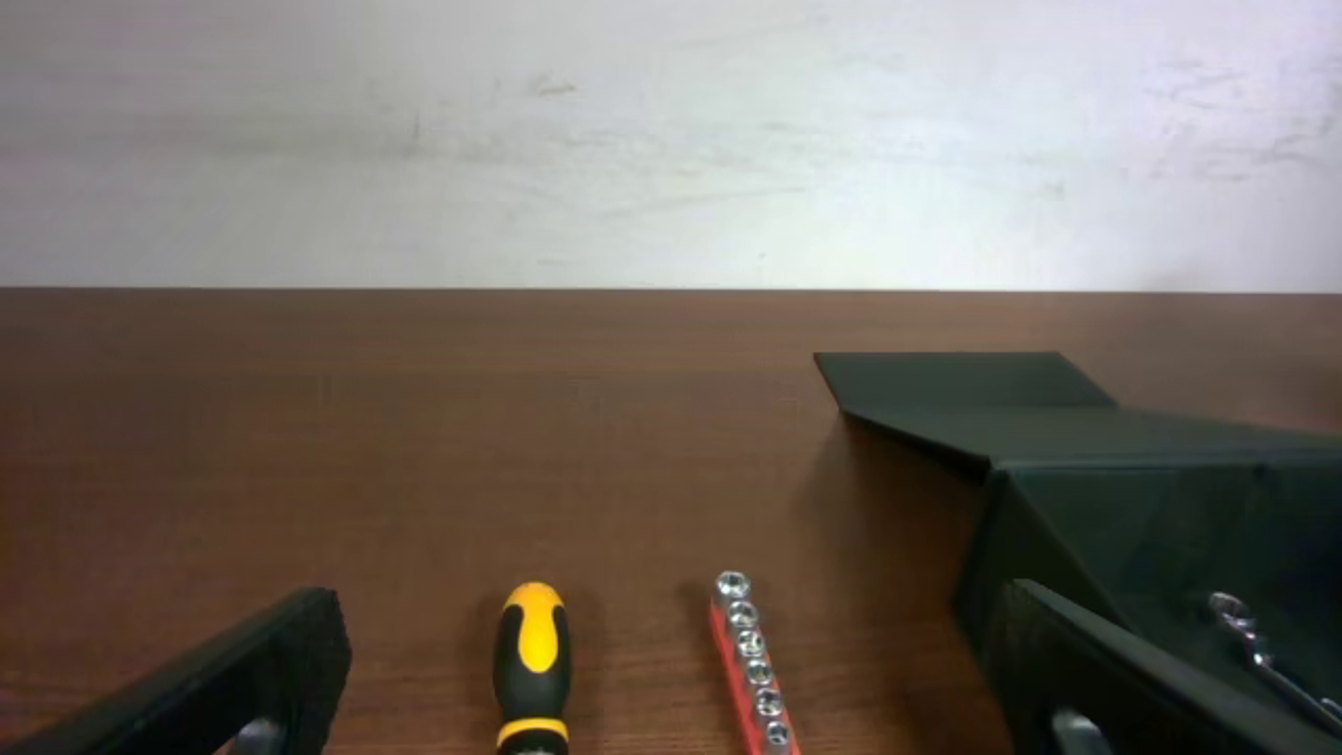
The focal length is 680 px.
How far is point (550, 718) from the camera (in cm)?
23.6
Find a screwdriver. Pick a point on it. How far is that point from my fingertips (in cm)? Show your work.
Where the fingertips would meet: pixel (666, 620), depth ≈ 9.5 cm
Screwdriver: pixel (533, 663), depth ≈ 24.8 cm
Ahead = object depth - fingertip depth = 24.8 - 9.5 = 15.3 cm
Right of the fingertips ≈ -5.0 cm
Down from the fingertips ≈ 7.0 cm
Straight-line distance = √(ahead² + right² + down²) = √(15.3² + (-5.0)² + 7.0²) = 17.6 cm
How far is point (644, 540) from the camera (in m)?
0.348
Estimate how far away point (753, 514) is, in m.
0.368
